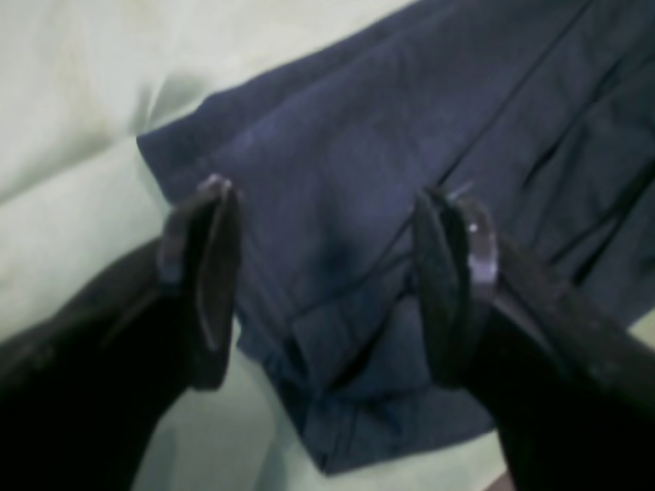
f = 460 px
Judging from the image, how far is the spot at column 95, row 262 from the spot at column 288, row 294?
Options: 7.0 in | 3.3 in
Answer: 3.3 in
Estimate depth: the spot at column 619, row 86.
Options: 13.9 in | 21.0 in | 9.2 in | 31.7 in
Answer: 9.2 in
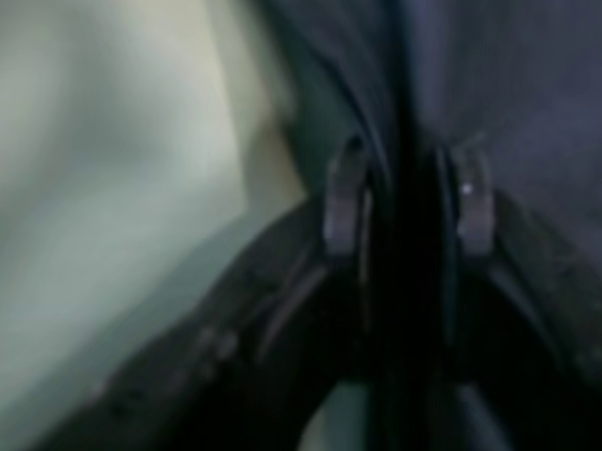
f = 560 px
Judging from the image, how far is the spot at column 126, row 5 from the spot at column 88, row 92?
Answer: 0.8 in
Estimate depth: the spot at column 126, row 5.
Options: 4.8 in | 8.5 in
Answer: 4.8 in
